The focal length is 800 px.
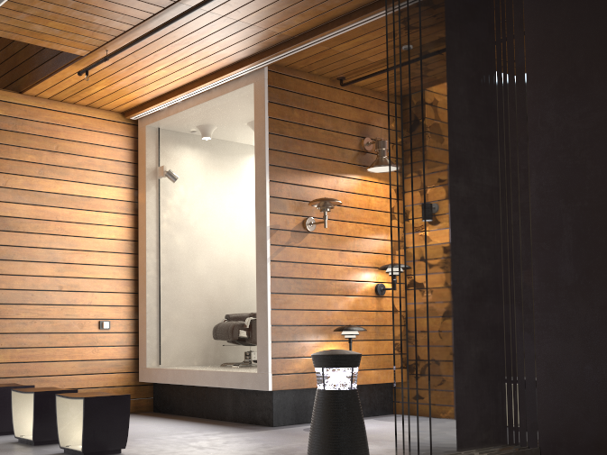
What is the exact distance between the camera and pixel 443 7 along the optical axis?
14.4 ft

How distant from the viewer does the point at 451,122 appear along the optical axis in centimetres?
433

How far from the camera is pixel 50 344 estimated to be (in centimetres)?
731

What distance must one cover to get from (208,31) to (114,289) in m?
2.97

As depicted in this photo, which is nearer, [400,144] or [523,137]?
[400,144]

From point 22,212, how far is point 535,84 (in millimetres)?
4638

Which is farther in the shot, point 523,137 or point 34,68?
point 34,68

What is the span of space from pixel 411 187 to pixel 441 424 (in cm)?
121

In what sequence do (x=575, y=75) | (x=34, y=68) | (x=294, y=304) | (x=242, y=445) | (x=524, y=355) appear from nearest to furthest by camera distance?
(x=524, y=355), (x=575, y=75), (x=242, y=445), (x=294, y=304), (x=34, y=68)

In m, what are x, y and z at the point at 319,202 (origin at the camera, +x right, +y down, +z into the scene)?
(0.13, -0.21, 6.79)

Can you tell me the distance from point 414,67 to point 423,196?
0.68 m

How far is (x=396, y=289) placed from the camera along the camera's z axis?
4.23 meters

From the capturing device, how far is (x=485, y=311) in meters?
4.37

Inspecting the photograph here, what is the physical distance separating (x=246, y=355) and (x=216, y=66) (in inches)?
114

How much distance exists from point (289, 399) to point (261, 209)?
5.41ft

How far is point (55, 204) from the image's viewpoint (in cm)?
752

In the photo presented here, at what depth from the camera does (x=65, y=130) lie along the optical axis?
768cm

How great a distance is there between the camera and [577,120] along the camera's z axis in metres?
4.85

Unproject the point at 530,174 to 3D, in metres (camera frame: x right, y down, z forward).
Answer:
(1.38, -0.32, 5.04)

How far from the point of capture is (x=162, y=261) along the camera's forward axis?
8.07m

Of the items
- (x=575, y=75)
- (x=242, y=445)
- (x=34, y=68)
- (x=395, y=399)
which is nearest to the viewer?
(x=395, y=399)

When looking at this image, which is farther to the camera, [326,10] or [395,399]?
[326,10]

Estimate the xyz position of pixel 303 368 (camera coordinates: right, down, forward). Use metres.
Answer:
(0.00, 1.20, 6.71)
